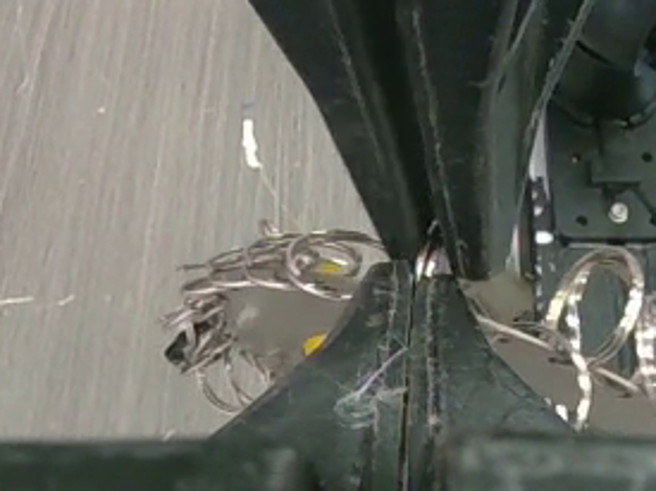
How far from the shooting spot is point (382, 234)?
5.75 inches

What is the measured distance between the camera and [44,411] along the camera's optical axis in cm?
48.2

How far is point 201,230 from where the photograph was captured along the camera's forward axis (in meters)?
0.520

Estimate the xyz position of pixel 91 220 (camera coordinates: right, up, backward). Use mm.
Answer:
(-128, 14, -527)

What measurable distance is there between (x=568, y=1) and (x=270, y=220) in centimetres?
39.4

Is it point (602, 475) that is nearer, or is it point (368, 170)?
point (602, 475)

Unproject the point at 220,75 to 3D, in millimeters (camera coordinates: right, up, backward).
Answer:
(-64, 103, -564)

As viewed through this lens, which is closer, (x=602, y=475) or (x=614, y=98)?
(x=602, y=475)

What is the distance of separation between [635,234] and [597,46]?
11.4 cm

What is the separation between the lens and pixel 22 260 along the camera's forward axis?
1.705 ft

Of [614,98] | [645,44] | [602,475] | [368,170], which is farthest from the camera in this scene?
[614,98]

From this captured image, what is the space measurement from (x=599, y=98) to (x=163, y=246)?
0.249 metres

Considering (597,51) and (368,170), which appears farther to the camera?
(597,51)

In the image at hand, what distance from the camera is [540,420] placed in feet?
0.281

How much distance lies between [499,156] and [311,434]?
0.057m

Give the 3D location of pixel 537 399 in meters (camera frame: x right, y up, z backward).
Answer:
(0.021, -0.015, -0.092)

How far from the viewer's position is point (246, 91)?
0.557 metres

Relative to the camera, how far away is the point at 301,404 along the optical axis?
0.301 ft

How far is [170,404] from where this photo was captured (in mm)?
479

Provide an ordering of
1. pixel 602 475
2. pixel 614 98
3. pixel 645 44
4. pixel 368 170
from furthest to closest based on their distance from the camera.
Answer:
pixel 614 98 > pixel 645 44 > pixel 368 170 > pixel 602 475

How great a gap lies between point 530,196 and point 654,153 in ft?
0.244

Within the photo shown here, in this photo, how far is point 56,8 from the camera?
595 mm

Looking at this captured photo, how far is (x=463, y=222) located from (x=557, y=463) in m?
0.100
